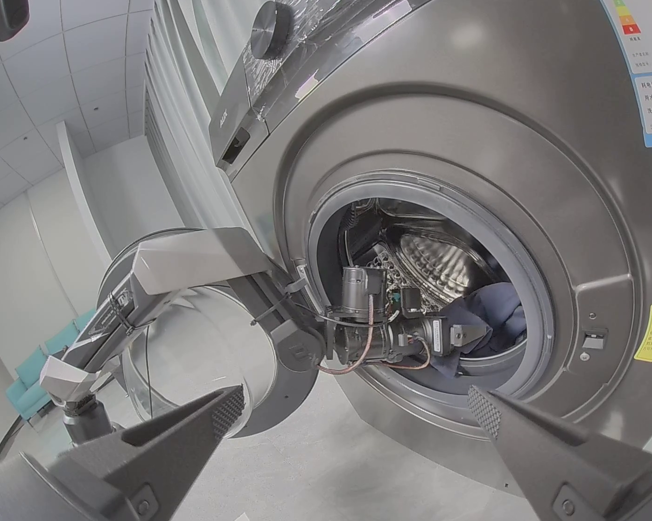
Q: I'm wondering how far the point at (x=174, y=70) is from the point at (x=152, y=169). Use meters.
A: Approximately 2.932 meters
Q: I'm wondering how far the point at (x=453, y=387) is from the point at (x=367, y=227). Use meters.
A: Approximately 0.397 meters
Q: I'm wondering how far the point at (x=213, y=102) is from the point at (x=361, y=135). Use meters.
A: Approximately 1.442 meters
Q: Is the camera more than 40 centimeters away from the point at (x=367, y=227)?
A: Yes
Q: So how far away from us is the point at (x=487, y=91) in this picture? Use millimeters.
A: Approximately 104 millimeters
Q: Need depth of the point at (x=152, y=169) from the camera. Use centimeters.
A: Approximately 353.6 centimeters
